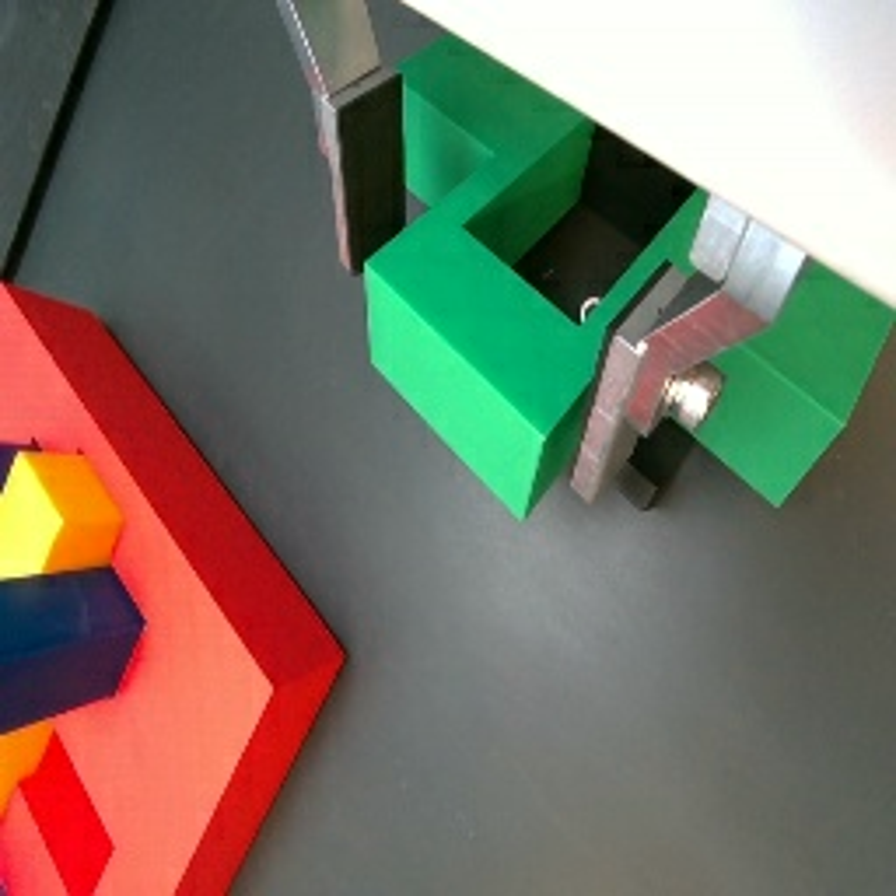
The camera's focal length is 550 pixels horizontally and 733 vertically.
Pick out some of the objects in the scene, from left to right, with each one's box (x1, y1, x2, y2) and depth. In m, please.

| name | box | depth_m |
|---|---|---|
| dark blue block | [0, 570, 144, 735] | 0.203 |
| yellow block | [0, 452, 122, 578] | 0.216 |
| red square board | [0, 284, 343, 896] | 0.211 |

